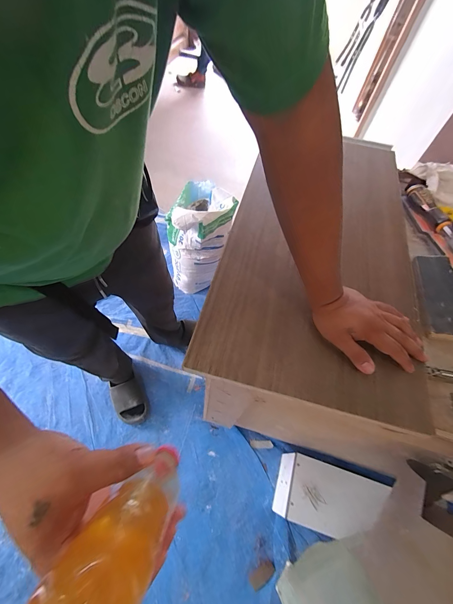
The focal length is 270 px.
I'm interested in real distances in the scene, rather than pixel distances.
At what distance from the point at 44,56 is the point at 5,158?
6.9 centimetres

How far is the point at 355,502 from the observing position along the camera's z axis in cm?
78.9

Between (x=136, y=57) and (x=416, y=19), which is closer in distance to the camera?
(x=136, y=57)

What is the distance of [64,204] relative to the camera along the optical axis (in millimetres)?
232

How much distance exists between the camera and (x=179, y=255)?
118.4 cm

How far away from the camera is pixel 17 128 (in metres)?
0.178

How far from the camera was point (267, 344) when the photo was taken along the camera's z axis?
0.407 m

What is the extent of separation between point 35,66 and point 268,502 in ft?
3.853

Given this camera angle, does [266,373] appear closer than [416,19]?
Yes

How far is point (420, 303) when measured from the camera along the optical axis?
471mm

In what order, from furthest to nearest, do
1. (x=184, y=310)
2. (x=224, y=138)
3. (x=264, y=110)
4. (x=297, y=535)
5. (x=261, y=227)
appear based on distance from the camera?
(x=224, y=138)
(x=184, y=310)
(x=297, y=535)
(x=261, y=227)
(x=264, y=110)

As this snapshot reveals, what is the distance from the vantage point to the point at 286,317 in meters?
0.430

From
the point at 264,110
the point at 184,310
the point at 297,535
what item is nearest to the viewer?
the point at 264,110

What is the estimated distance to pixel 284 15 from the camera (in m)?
0.189

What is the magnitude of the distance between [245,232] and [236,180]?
1.781m

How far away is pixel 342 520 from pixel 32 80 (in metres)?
1.069

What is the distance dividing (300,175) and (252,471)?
1028 millimetres

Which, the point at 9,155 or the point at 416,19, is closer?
the point at 9,155

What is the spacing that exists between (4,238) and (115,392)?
3.015 feet

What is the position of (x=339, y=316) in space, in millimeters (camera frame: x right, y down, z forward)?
(161, 21, 381)

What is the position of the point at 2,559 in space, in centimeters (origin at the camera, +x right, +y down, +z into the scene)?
(-67.3, 77.4, 80.4)

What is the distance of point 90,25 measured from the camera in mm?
152

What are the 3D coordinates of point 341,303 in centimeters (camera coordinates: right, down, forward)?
(16.8, 0.2, 39.3)
